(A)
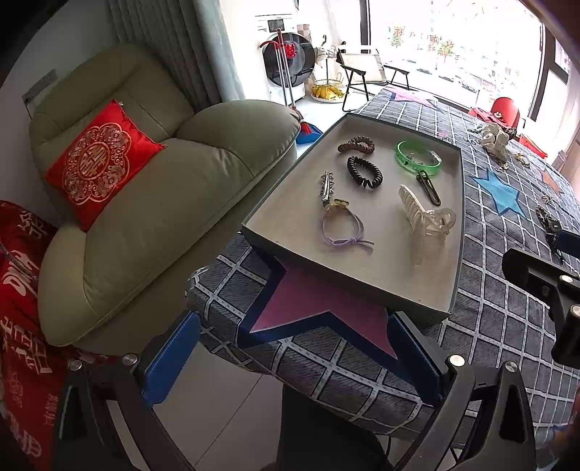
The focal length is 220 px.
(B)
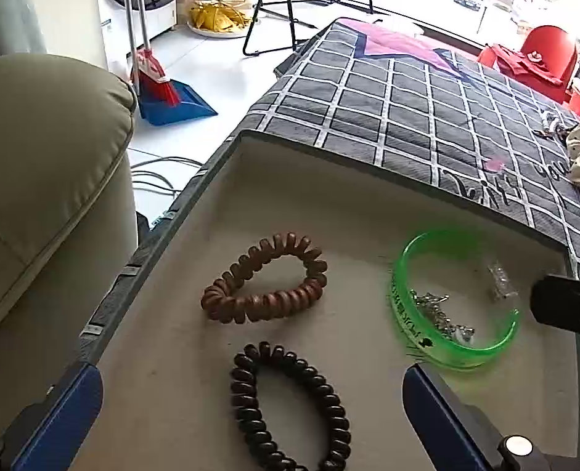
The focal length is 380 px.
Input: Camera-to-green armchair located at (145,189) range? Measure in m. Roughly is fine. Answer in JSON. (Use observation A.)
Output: {"answer_m": 0.50}
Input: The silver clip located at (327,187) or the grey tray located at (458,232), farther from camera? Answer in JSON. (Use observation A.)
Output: {"answer": "silver clip"}
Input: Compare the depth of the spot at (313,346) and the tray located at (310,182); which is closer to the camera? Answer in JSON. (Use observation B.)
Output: {"answer": "spot at (313,346)"}
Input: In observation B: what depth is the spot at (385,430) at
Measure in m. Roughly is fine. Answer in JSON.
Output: {"answer_m": 0.14}
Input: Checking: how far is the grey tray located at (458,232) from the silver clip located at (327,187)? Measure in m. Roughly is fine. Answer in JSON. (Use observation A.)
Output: {"answer_m": 0.17}
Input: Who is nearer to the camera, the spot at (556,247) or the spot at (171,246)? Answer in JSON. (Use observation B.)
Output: {"answer": "spot at (171,246)"}
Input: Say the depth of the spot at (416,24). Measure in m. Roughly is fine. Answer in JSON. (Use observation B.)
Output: {"answer_m": 1.75}
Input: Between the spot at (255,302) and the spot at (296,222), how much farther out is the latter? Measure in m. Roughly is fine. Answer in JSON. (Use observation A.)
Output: {"answer_m": 0.04}
